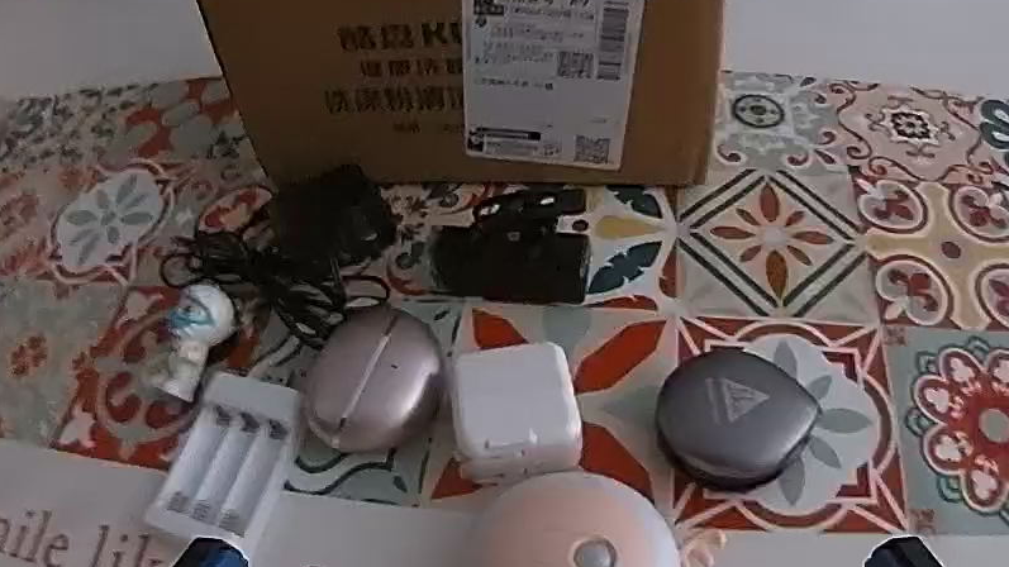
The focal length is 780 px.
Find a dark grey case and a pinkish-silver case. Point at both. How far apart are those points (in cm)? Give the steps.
Dark grey case: pixel (732, 423), depth ~ 26.9 cm
Pinkish-silver case: pixel (371, 392), depth ~ 28.6 cm
Gap in the image plane ~ 13.1 cm
Depth gap = 28.6 - 26.9 = 1.7 cm
Distance = sqrt(gap in the image plane**2 + depth gap**2) = sqrt(13.1**2 + 1.7**2) = 13.2 cm
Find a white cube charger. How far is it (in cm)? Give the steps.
Location: (514, 419)
Edge pixels: (452, 425), (575, 400)
Size in the image = sqrt((575 - 452)**2 + (425 - 400)**2) = 126 px
True size ~ 4.4 cm
Distance = focal length * true size / size in the image = 780 * 4.4 / 126 = 27.2 cm
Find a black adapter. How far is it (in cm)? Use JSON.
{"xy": [327, 215], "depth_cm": 34.4}
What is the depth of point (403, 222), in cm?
38.2
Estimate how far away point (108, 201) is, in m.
0.418
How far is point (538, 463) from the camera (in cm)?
28.0
